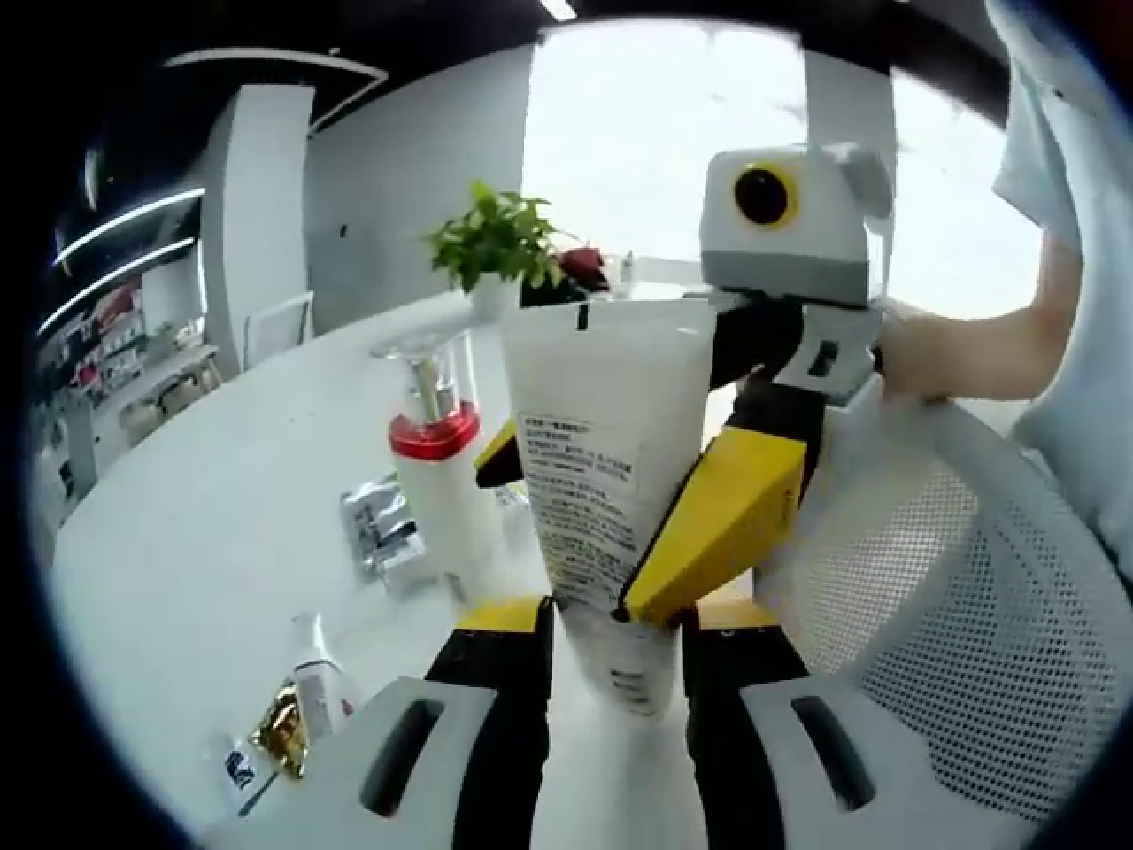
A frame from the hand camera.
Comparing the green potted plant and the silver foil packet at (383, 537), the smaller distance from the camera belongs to the silver foil packet.
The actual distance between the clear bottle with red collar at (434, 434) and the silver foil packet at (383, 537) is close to 0.165m.
